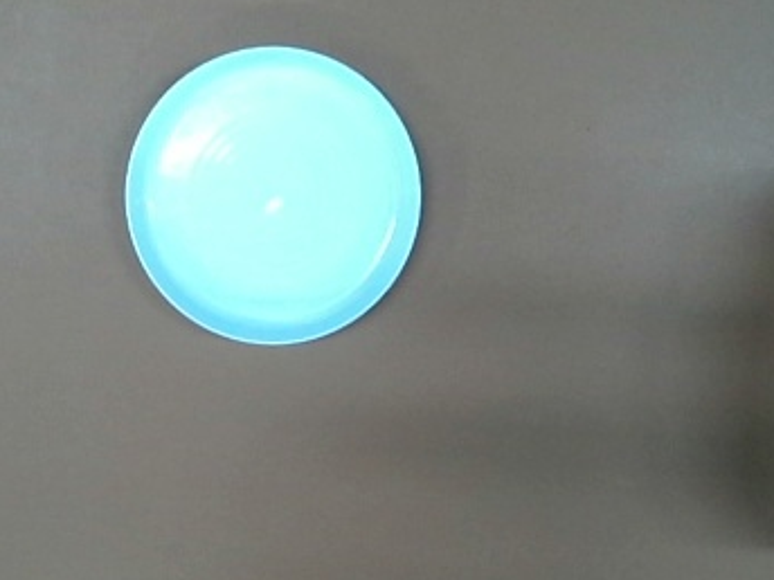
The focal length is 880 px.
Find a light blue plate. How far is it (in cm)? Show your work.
Position in the image: (271, 192)
Endpoints: (273, 48), (273, 342)
Span in pixels = 342 − 48 = 294 px
True span ≈ 18.4 cm
Distance = focal length × true span ÷ span in pixels = 880 × 18.4 ÷ 294 = 55.1 cm
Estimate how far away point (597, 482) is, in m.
0.589
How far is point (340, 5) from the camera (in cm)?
54.7
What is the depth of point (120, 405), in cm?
58.5
